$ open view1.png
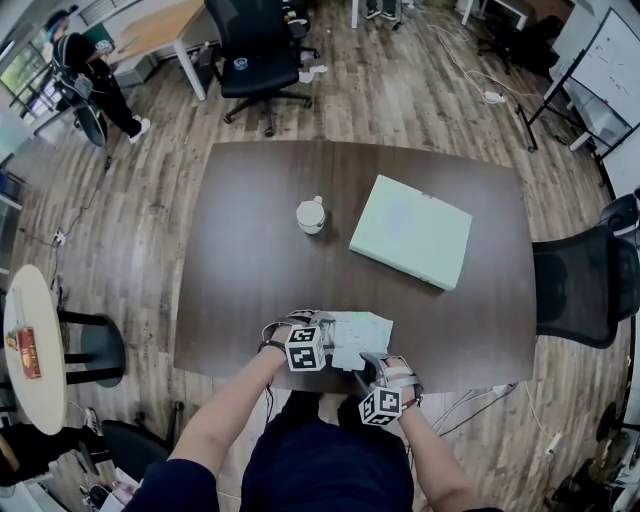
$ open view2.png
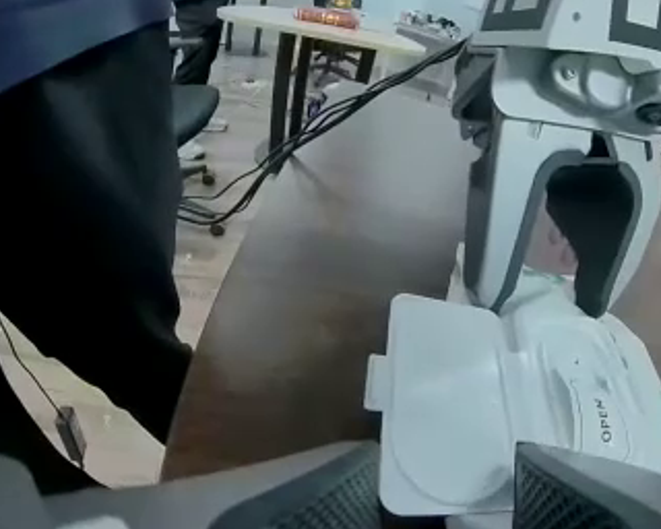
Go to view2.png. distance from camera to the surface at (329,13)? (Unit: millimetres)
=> 1289 mm
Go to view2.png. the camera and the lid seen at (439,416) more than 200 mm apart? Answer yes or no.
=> No
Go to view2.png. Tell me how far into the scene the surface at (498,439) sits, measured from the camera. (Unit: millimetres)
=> 89 mm
